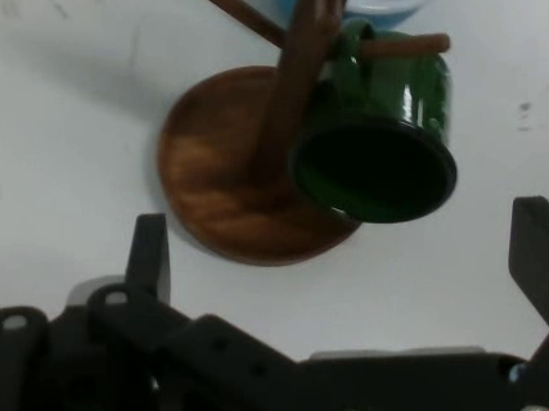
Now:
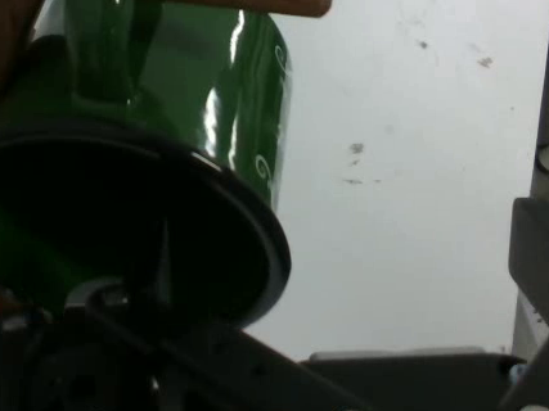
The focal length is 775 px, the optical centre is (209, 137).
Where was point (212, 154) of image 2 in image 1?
[410, 121]
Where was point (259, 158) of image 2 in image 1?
[432, 119]
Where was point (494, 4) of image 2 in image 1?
out of view
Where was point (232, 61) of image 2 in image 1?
[413, 76]
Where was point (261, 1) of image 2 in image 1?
[419, 50]
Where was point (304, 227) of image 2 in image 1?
[491, 163]
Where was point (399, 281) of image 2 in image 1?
out of view
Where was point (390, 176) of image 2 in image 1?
out of view
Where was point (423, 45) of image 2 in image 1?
out of view
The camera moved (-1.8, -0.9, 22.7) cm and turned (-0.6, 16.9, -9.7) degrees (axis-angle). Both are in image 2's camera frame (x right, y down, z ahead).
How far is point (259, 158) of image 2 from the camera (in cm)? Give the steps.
In image 1: (432, 119)
Lens distortion: small
With the camera's turn undone = (432, 119) rotated by (0.6, -16.9, 9.7) degrees = (199, 129)
Disparity in x = 199 - 259 = -60 px
Pixels from centre = 199 - 209 = -10 px
Depth = (focal length · move right - pixels from centre · move ahead) / disparity = (775 · (-1.8) - (-10) · 22.7) / (-60) = (-1395 - (-227)) / (-60) = -1168 / (-60) = 19.5 cm
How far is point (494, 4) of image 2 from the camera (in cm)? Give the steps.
In image 1: out of view, so can't triangulate
Estimated depth ≈ 49.8 cm
